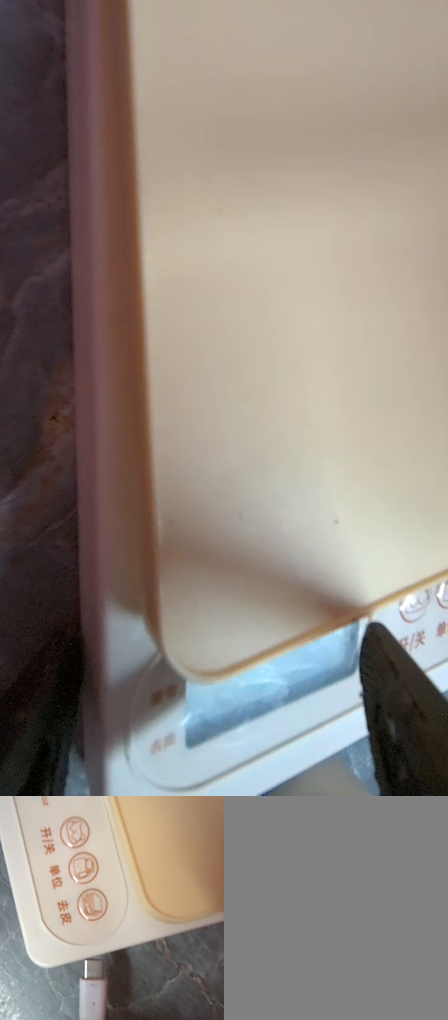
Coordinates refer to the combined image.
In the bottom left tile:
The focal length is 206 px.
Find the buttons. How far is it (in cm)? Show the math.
Location: (84, 869)
Edge pixels: (78, 853), (88, 882)
Apparent size = √((88 - 78)² + (882 - 853)²) = 31 px
Actual size ≈ 1.2 cm
Distance = focal length · actual size / apparent size = 206 · 1.2 / 31 = 8.0 cm
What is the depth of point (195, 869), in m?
0.070
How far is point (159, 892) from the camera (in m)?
0.072
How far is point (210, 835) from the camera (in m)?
0.070
